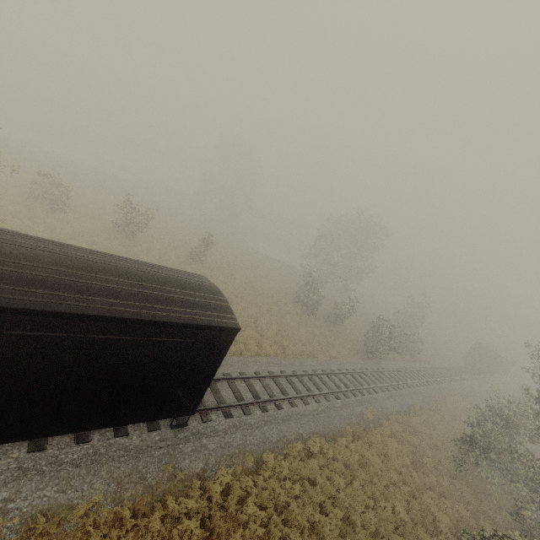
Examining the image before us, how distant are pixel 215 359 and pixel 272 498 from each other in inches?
229

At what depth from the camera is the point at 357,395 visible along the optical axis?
18234mm

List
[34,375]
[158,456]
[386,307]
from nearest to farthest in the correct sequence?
[34,375], [158,456], [386,307]

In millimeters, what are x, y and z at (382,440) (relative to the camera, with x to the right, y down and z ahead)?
(6655, 10095, 15953)

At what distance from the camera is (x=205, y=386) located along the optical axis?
29.0 ft

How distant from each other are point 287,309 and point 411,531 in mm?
18536

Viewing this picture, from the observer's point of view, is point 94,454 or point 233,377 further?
point 233,377

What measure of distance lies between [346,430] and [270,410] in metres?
4.93

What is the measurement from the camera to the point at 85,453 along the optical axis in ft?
25.3

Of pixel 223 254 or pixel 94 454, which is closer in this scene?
pixel 94 454

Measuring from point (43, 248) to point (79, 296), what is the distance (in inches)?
80.3

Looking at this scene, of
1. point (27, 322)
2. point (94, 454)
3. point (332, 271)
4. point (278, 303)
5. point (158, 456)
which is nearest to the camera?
point (27, 322)

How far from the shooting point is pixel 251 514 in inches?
348

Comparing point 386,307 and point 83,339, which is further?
point 386,307

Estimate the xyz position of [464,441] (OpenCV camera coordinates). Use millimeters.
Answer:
(11412, 10076, 15844)

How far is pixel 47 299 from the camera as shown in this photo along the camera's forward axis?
541 centimetres

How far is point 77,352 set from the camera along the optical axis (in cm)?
597

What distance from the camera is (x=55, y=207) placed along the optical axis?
864 inches

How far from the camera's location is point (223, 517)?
337 inches
